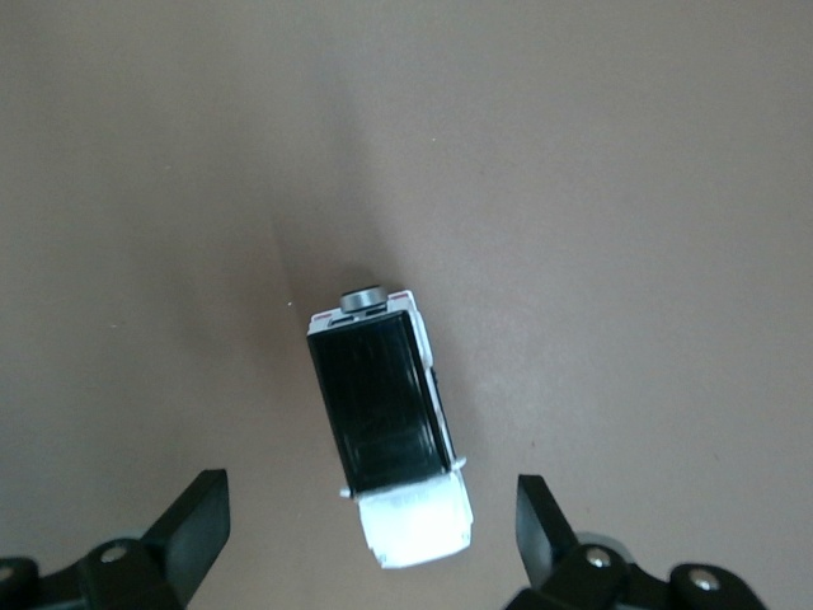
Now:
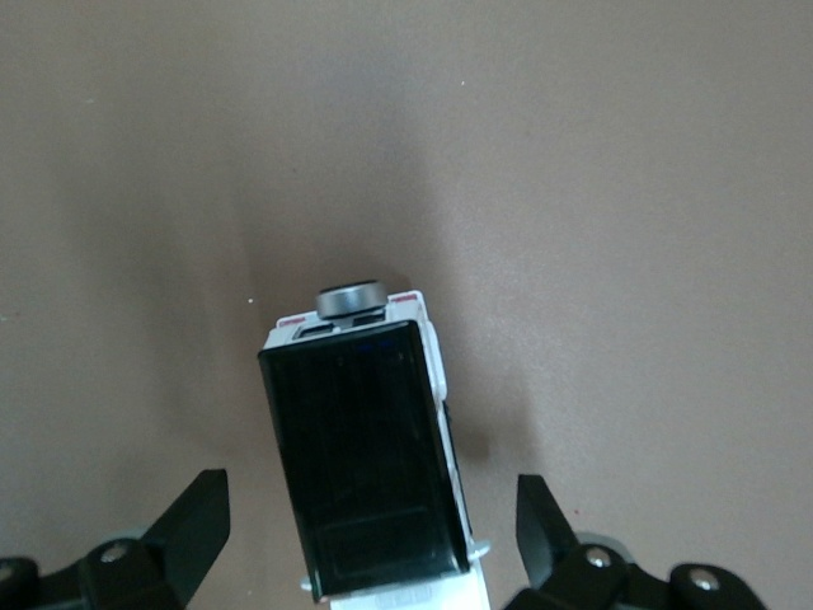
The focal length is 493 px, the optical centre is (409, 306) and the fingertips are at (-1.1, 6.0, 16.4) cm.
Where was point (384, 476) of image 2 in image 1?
[392, 413]
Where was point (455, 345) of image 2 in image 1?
[438, 327]
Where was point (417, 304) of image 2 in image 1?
[408, 299]
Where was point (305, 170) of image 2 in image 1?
[324, 208]
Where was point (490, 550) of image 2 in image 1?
[467, 462]
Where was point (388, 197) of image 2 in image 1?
[384, 224]
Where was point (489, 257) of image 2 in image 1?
[459, 263]
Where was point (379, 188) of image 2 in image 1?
[377, 218]
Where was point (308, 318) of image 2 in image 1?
[334, 313]
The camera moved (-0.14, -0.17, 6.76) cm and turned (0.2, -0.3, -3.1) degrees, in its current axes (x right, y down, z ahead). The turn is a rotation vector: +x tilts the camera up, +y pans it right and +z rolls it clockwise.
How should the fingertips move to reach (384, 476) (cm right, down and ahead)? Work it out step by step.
Same point in image 1: (392, 413)
Lens distortion: small
Without the rotation = (392, 413) rotated by (-0.2, 0.3, 3.1) degrees = (389, 414)
Parallax in y = 414 - 476 = -62 px
Pixels from centre = 414 - 306 = 108 px
Depth = (focal length * move down - pixels from centre * move ahead) / parallax = (493 * (-0.17) - 108 * 6.76) / (-62) = (-83.81 - 730.08) / (-62) = -813.89 / (-62) = 13.1 cm
Right of the camera = (x - centre x) * depth / focal length = (384 - 409) * 13.1 / 493 = -0.7 cm
Down from the camera = (y - centre y) * depth / focal length = (476 - 306) * 13.1 / 493 = 4.5 cm
Offset = (right, down, depth) - fingertips = (-0.7, 4.5, 13.1) - (-1.1, 6.0, 16.4) = (0.4, -1.5, -3.3) cm
Between the fingers? no
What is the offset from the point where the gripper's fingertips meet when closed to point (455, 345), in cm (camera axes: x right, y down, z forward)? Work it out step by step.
Same point in image 1: (438, 327)
Lens distortion: small
Without the rotation = (438, 327) rotated by (-0.2, 0.3, 3.1) degrees = (439, 330)
Parallax in x = 439 - 455 = -16 px
Pixels from centre = 439 - 409 = 30 px
Depth = (focal length * move right - pixels from centre * move ahead) / parallax = (493 * (-0.14) - 30 * 6.76) / (-16) = (-69.02 - 202.8) / (-16) = -271.82 / (-16) = 17.0 cm
Right of the camera = (x - centre x) * depth / focal length = (455 - 409) * 17.0 / 493 = 1.6 cm
Down from the camera = (y - centre y) * depth / focal length = (345 - 306) * 17.0 / 493 = 1.3 cm
Offset = (right, down, depth) - fingertips = (1.6, 1.3, 17.0) - (-1.1, 6.0, 16.4) = (2.7, -4.7, 0.6) cm
Between the fingers? no
